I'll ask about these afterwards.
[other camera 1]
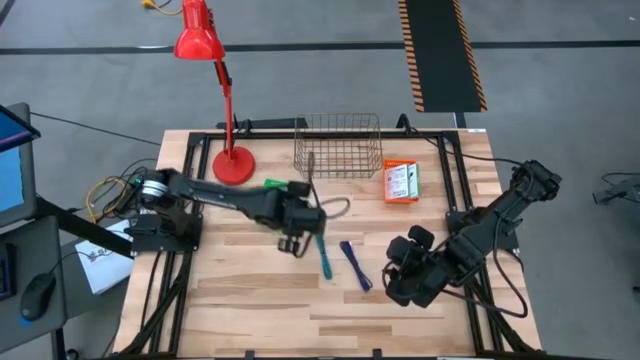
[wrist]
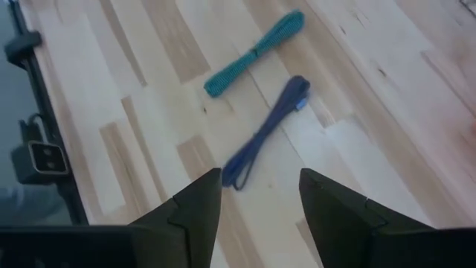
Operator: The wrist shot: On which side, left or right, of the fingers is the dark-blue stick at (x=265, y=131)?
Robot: right
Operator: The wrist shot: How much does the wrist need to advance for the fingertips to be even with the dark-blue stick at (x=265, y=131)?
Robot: 187 mm
